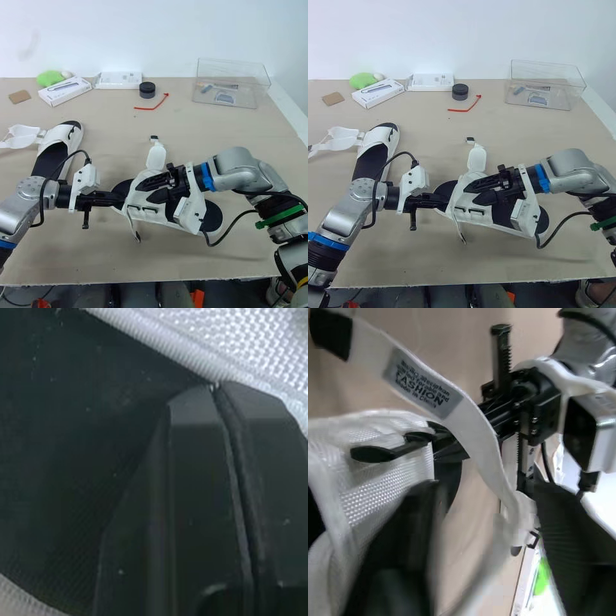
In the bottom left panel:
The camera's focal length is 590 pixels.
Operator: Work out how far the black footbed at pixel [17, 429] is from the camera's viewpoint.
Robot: 10.1 centimetres
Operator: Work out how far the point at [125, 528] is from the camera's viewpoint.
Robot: 6.6 centimetres
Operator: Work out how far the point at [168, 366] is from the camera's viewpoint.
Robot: 10.4 centimetres
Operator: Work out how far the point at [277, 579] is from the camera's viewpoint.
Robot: 5.8 centimetres
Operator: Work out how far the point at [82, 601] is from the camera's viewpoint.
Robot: 9.3 centimetres
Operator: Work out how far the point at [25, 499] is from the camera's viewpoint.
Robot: 9.8 centimetres
